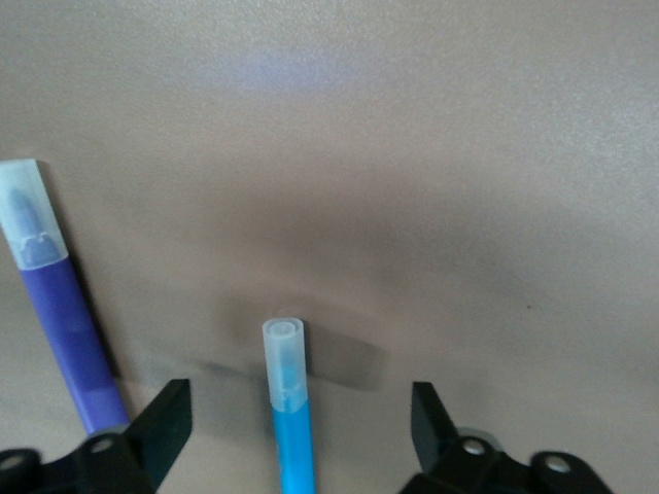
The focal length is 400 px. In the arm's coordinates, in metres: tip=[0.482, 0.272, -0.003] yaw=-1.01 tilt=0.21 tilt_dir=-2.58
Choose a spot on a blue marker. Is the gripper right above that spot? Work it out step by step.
Blue marker: at (289, 413)
Spot straight below the gripper: (305, 393)
Offset right in the picture ≈ -0.006 m
Offset up in the picture ≈ -0.003 m
Picture right, in the arm's axes = (cos(yaw), sin(yaw)) = (cos(-1.01), sin(-1.01)) = (0.532, -0.847)
Picture up, in the arm's axes = (-sin(yaw), cos(yaw)) = (0.847, 0.532)
Move = offset right × picture right + offset up × picture up = -0.006 × (0.532, -0.847) + (-0.003) × (0.847, 0.532) = (-0.006, 0.003) m
New position = tip + move = (0.482, 0.272) + (-0.006, 0.003) = (0.476, 0.275) m
Distance to move = √((-0.006)² + 0.003²) = 0.007 m
Lined up (within 0.02 m)? 0.007 < 0.02, so yes
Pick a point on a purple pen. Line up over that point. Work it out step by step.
Purple pen: at (62, 329)
Spot straight below the gripper: (305, 393)
Offset right in the picture ≈ -0.089 m
Offset up in the picture ≈ 0.036 m
Picture right, in the arm's axes = (cos(yaw), sin(yaw)) = (cos(-1.01), sin(-1.01)) = (0.532, -0.847)
Picture up, in the arm's axes = (-sin(yaw), cos(yaw)) = (0.847, 0.532)
Move = offset right × picture right + offset up × picture up = -0.089 × (0.532, -0.847) + 0.036 × (0.847, 0.532) = (-0.017, 0.095) m
New position = tip + move = (0.482, 0.272) + (-0.017, 0.095) = (0.465, 0.367) m
Distance to move = √((-0.017)² + 0.095²) = 0.097 m
Lined up before the move (within 0.02 m)? 0.097 ≥ 0.02, so no
